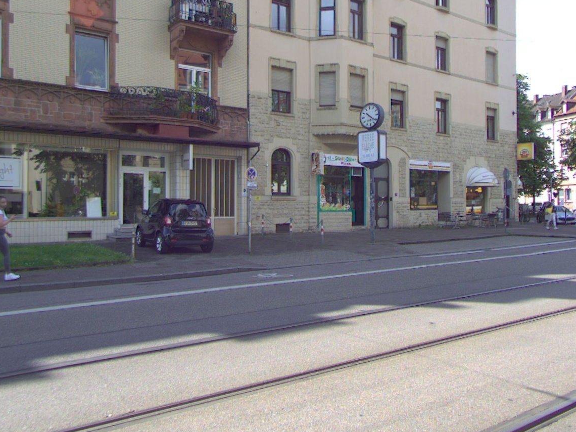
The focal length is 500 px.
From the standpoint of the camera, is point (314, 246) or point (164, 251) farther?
point (314, 246)

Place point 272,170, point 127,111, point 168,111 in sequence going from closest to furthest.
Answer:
point 127,111
point 168,111
point 272,170

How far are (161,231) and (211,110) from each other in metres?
7.18

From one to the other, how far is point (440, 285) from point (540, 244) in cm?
1214

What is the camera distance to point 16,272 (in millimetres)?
9946

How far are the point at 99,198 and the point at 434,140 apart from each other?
18.4m

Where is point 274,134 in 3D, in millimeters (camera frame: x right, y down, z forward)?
(-617, -3407, 21556)

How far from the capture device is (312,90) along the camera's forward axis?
22552 millimetres

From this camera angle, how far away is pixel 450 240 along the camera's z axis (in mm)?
20912

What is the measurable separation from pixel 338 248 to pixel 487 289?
782 cm

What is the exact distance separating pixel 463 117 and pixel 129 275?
24.9 m

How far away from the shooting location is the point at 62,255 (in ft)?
37.0

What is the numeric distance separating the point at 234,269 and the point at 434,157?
19.5 meters

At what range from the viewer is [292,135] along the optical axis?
2216cm

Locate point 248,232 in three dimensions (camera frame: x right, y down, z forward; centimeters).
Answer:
(-161, 64, 1992)

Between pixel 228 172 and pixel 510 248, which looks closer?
pixel 510 248

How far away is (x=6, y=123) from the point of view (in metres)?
14.3

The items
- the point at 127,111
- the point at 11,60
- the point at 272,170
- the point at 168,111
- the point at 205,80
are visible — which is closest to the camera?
the point at 11,60

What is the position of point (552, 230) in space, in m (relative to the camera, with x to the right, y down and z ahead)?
(12.99, 0.66, 25.57)

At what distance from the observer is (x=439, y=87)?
28.7 m

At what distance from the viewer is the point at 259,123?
21.1 m

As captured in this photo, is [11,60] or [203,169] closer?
[11,60]

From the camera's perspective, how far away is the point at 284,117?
2192 centimetres
